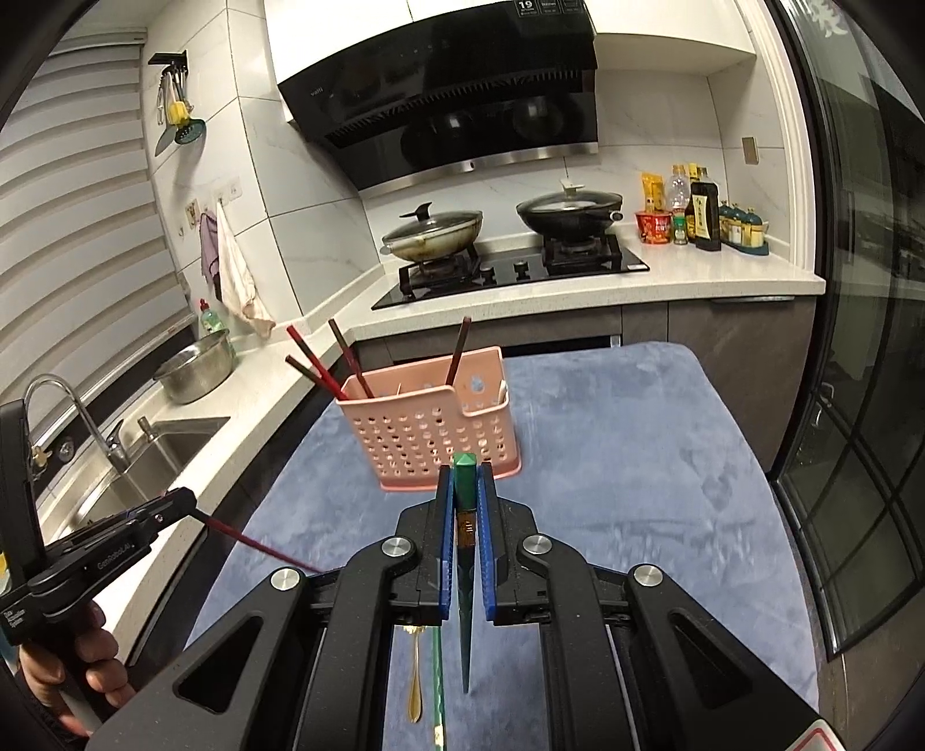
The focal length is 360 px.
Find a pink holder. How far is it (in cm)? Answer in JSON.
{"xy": [409, 431], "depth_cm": 39.0}
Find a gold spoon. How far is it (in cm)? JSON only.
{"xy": [415, 632], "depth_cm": 28.2}
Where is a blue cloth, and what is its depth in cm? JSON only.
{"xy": [640, 468], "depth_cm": 38.1}
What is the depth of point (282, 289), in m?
0.874
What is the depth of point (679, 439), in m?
0.398
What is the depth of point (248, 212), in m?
0.758
